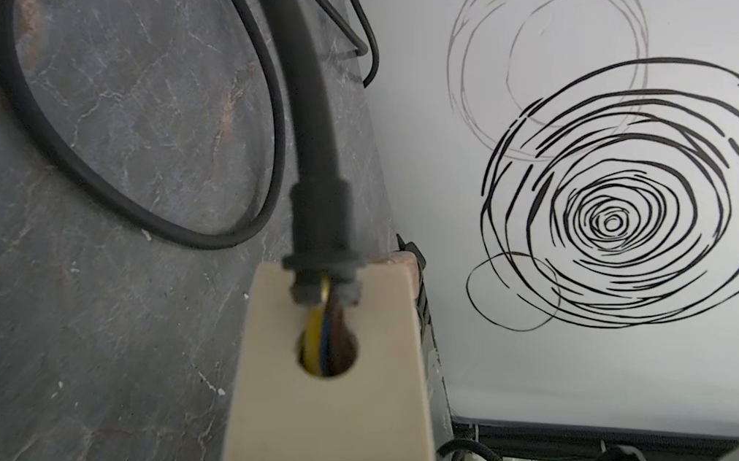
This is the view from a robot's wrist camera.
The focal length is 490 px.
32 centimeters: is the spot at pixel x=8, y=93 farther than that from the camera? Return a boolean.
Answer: false
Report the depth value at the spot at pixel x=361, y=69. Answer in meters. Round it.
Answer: 0.50 meters
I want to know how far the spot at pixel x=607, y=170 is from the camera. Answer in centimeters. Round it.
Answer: 55 centimeters
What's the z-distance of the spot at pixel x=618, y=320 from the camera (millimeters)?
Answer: 654 millimeters
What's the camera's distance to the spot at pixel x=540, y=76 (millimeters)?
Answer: 517 millimeters
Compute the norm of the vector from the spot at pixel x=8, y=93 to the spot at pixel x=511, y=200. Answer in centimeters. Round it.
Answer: 53 centimeters
